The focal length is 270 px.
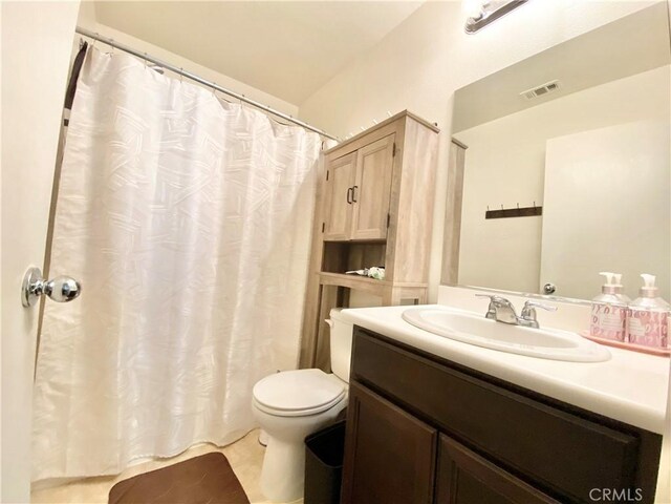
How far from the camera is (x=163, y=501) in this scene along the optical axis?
1096 millimetres

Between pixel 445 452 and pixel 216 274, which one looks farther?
pixel 216 274

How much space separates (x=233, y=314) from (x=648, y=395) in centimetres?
150

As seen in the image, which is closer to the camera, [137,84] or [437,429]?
[437,429]

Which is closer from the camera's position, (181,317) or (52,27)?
(52,27)

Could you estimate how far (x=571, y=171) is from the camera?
951 mm

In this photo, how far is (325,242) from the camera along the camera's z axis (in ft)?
5.42

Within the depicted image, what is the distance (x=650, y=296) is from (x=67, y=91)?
2.19 meters

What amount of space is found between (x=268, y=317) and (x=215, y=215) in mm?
650

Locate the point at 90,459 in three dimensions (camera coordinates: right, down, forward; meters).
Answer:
(-1.05, 0.88, 1.17)

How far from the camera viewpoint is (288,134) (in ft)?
5.49

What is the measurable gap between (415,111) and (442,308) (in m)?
1.04

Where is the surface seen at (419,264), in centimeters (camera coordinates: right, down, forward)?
(40, 6, 129)

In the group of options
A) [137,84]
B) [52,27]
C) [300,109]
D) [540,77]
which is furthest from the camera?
[300,109]

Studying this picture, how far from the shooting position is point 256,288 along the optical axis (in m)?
1.58

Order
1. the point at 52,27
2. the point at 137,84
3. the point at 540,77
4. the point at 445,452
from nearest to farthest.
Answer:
1. the point at 52,27
2. the point at 445,452
3. the point at 540,77
4. the point at 137,84

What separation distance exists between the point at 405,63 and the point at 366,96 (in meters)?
0.31

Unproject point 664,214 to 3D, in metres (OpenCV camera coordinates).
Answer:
(0.93, -0.11, 0.78)

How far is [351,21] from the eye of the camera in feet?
5.10

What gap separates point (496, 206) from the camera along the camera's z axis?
3.75 feet

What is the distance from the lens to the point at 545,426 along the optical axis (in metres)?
0.48

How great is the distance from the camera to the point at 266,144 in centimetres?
159

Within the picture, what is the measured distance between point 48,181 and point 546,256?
1451 millimetres
